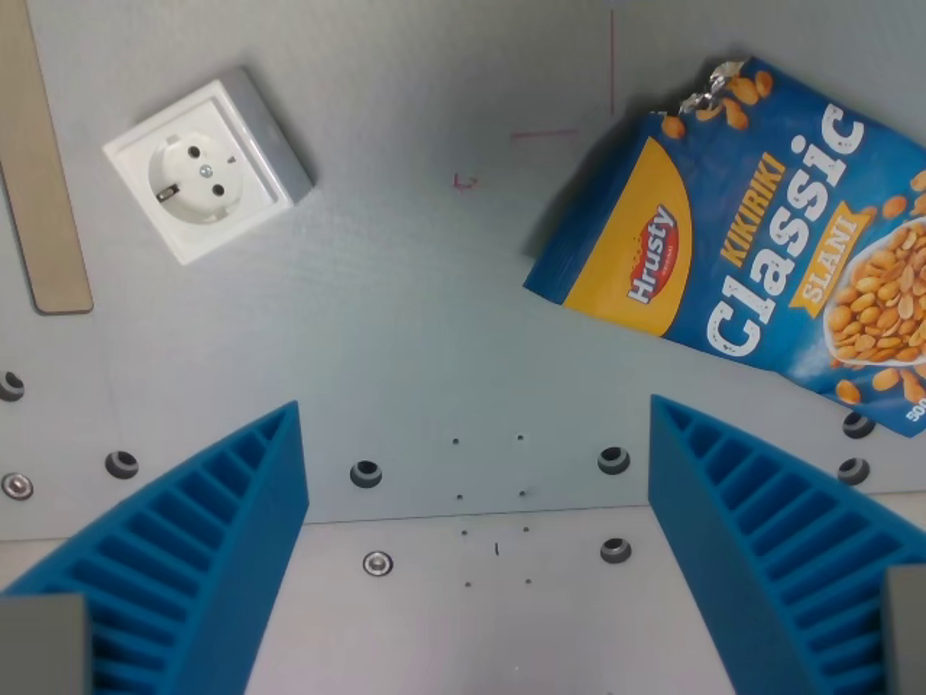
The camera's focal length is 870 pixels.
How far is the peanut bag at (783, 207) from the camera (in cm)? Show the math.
True span ≈ 16.3 cm
Opposite edges: (723, 358), (827, 99)
Apparent span = √((827 − 723)² + (358 − 99)²) = 279 px
Depth = focal length × true span / apparent span = 870 × 16.3 / 279 = 50.8 cm
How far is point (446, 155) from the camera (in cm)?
54.5
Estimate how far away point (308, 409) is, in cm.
62.7
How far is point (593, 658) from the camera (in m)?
0.732
